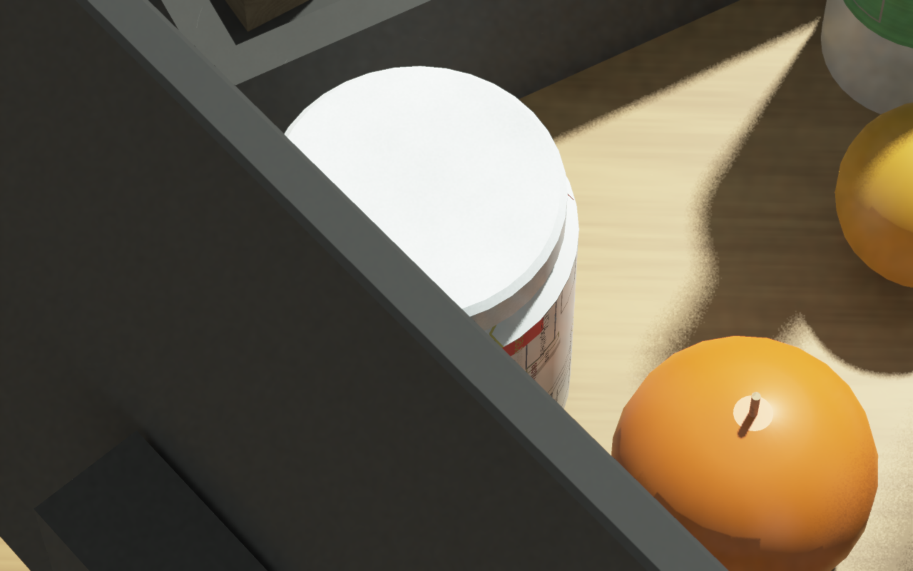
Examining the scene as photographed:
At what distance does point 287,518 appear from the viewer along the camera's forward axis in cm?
52.5

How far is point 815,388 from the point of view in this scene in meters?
0.815

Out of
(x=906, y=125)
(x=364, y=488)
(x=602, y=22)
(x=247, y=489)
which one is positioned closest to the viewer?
(x=364, y=488)

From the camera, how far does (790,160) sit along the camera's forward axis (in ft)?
3.044

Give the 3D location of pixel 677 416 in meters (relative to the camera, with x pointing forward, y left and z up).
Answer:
(0.811, -0.061, -0.036)

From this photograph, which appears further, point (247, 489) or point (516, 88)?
point (516, 88)

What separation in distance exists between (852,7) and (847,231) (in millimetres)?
72

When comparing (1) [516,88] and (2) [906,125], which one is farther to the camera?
(1) [516,88]

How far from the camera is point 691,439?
80.6 centimetres

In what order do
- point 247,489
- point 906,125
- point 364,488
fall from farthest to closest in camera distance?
point 906,125 > point 247,489 > point 364,488

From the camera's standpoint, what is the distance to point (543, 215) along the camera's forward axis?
2.593 ft

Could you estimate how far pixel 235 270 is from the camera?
0.455 m

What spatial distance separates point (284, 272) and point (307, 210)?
0.022 m

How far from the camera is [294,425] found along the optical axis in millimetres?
483

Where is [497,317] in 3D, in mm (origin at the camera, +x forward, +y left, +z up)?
(786, -11, -9)

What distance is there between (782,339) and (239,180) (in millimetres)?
490

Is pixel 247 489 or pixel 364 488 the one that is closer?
pixel 364 488

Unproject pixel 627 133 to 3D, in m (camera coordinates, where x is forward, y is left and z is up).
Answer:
(0.933, -0.054, 0.048)

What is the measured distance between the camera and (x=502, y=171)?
0.797 meters

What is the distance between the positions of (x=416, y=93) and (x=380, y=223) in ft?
0.139

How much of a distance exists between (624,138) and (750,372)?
0.140 m

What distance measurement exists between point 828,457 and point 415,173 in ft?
0.448

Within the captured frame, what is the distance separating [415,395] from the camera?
0.422 m
